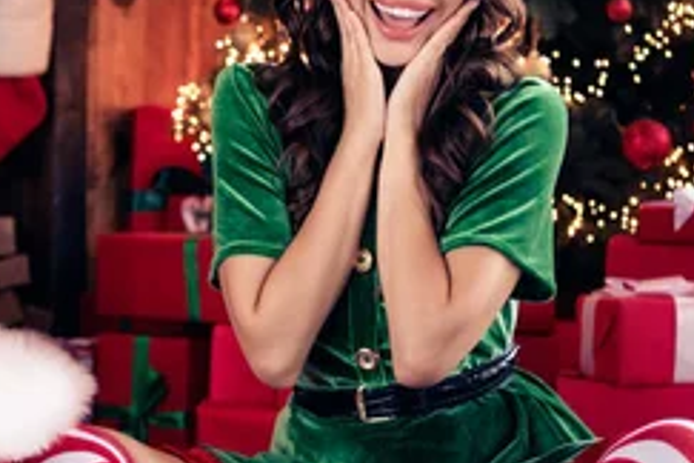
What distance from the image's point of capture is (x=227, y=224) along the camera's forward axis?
2227 mm

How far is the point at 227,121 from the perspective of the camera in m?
2.27

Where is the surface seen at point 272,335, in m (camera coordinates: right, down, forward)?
(-0.09, 0.12, 2.17)

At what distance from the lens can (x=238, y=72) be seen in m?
2.30

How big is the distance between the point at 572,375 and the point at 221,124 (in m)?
1.16

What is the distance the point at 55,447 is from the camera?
7.09 ft

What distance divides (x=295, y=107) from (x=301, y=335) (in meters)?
0.29

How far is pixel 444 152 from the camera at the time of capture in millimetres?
2205

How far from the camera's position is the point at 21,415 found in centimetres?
203

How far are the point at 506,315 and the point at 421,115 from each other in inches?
11.2

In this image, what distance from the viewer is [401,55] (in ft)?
7.35

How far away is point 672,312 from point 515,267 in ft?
3.34

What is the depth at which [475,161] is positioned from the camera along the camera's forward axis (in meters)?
2.20

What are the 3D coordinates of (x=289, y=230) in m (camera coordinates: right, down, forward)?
(-0.07, 0.00, 2.23)

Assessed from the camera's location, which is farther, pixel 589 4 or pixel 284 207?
pixel 589 4

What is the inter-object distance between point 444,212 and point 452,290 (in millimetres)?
109

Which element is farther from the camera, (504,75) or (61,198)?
(61,198)

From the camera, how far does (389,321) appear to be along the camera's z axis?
2.15 metres

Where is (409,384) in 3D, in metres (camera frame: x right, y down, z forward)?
(0.07, 0.18, 2.16)

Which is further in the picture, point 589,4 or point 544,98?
point 589,4

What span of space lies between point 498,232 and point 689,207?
1.47 meters
